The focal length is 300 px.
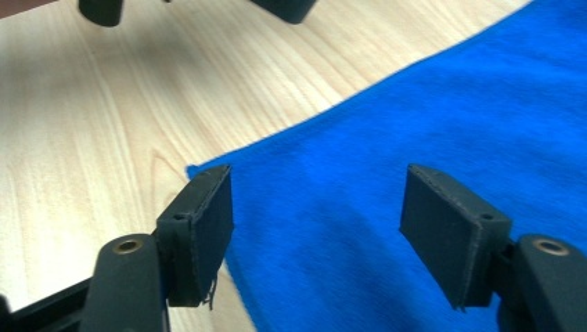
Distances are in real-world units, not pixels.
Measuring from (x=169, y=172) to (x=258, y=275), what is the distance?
2.99 inches

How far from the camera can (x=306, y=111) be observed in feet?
0.585

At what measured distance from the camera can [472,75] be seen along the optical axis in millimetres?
179

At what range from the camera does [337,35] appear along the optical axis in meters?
0.211

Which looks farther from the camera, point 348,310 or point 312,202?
point 312,202

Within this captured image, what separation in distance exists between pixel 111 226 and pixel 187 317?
0.063m

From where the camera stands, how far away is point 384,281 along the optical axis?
0.127 metres

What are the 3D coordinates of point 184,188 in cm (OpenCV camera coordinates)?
(-3.0, 0.6, 8.3)

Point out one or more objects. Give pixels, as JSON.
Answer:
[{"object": "blue cloth", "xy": [428, 159]}]

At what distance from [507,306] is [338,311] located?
0.235ft

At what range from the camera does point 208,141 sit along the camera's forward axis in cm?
17.2

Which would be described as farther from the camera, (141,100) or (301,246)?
(141,100)

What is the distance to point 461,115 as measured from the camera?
165 millimetres

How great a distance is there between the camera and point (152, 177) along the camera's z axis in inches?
6.42

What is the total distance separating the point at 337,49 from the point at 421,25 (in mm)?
63

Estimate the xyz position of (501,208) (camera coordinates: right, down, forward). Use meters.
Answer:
(0.096, 0.020, 0.137)

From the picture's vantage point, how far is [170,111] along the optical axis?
0.611 ft

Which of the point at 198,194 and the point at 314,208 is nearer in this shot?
the point at 198,194
